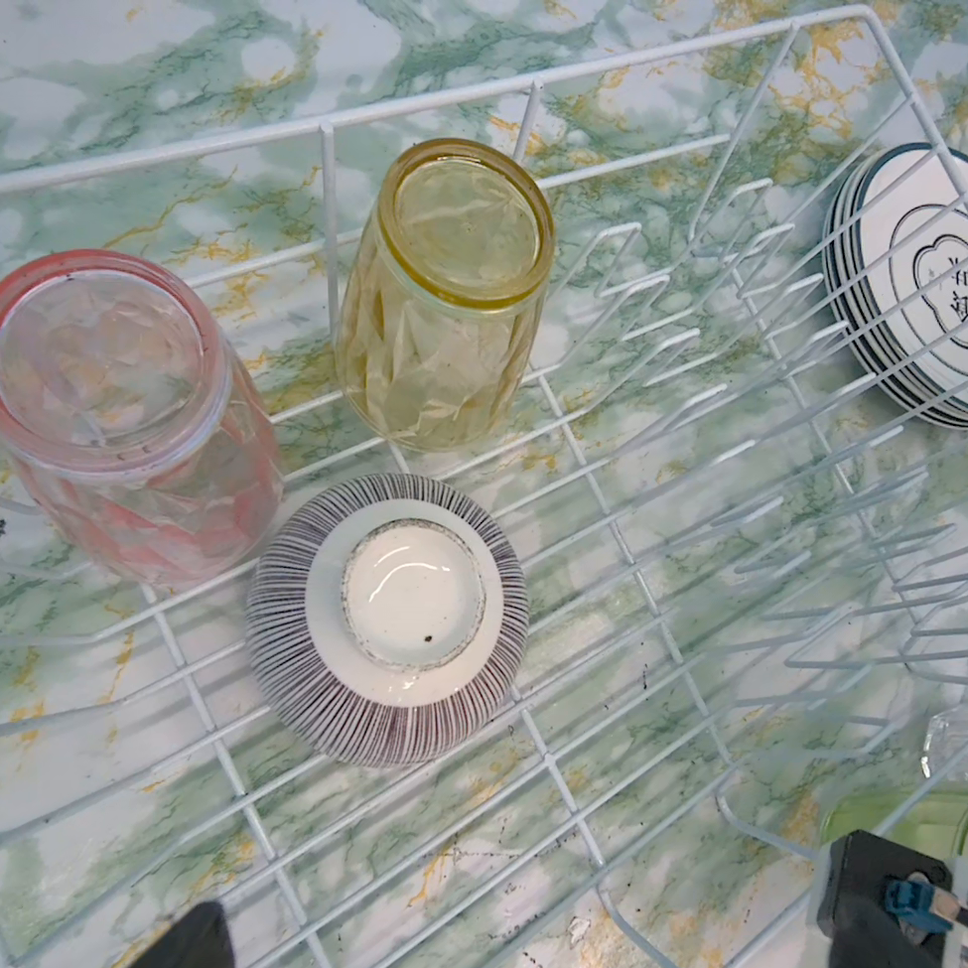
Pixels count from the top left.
Suppose a hand passes sideways just in front of the lens, blocking the yellow tumbler located at column 449, row 300 earlier than the upturned pink tumbler located at column 109, row 413. From which side, left or right, did it enter?

Right.

Which way does the upturned pink tumbler located at column 109, row 413 slide in the picture if it's pulled away from the yellow tumbler located at column 449, row 300, left or right?

Left.

